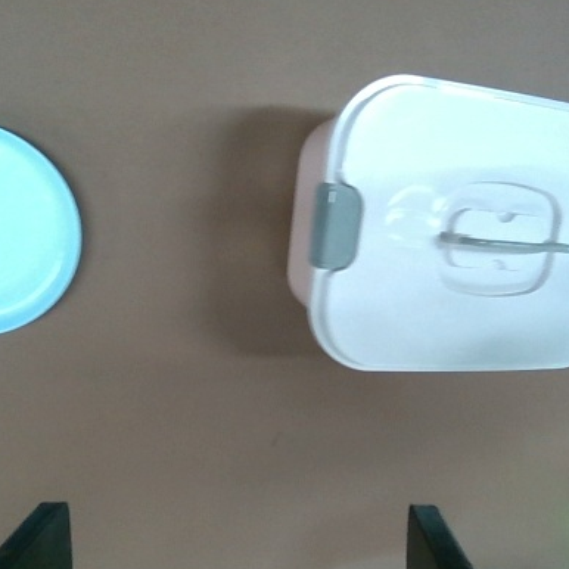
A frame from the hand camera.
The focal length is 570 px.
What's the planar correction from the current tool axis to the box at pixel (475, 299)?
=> The gripper should go 18.5 centimetres right and 5.1 centimetres up.
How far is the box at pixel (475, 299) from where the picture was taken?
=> Close to 49.7 centimetres.
